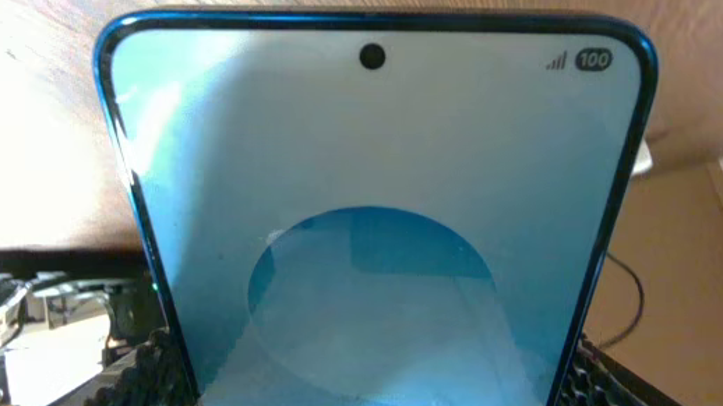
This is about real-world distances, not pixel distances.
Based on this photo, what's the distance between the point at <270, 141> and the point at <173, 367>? 4.7 centimetres
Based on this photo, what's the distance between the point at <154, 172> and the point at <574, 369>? 8.4 centimetres
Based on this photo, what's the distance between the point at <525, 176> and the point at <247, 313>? 5.3 centimetres
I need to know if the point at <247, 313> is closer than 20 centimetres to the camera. Yes
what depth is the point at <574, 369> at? 8.7 centimetres
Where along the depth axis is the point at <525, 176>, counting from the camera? 6.6 centimetres
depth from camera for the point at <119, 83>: 6.4 centimetres
